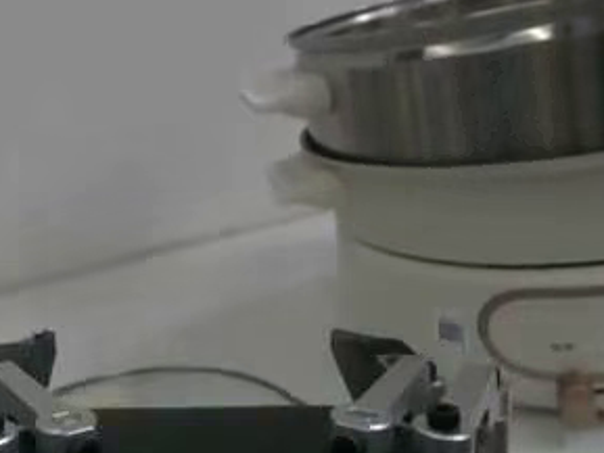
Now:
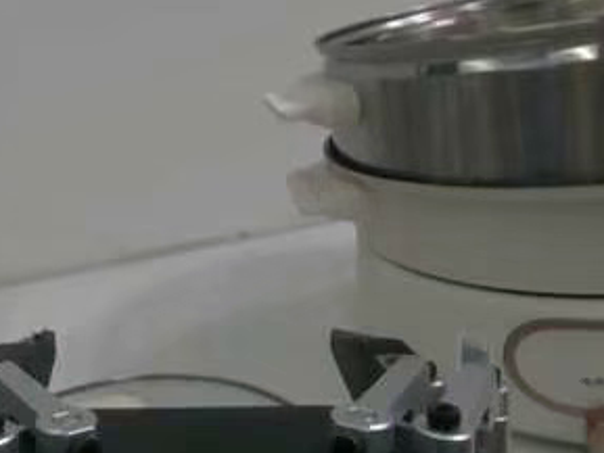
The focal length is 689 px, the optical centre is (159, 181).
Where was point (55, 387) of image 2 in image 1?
[54, 385]
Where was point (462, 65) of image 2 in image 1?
[428, 51]
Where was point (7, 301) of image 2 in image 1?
[0, 305]
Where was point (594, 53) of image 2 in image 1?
[549, 33]
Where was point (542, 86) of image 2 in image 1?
[502, 67]
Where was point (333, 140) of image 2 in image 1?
[309, 131]
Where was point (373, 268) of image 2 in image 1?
[351, 253]
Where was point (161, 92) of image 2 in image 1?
[143, 93]
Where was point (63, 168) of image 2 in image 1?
[50, 171]
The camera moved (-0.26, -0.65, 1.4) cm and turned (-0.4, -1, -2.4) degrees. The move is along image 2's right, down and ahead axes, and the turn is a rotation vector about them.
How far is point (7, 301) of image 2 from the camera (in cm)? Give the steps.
Match in image 1: (0, 305)
Lens distortion: small
With the camera's turn undone = (0, 305) rotated by (0.4, 1, 2.4) degrees = (8, 293)
Parallax in y = 293 - 301 = -8 px, too small to triangulate
Depth by eye ≈ 72.3 cm
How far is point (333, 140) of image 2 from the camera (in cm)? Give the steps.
Match in image 1: (309, 131)
Lens distortion: small
With the camera's turn undone = (309, 131) rotated by (0.4, 1, 2.4) degrees = (324, 133)
Parallax in x = 324 - 333 = -9 px, too small to triangulate
Depth by eye ≈ 45.1 cm
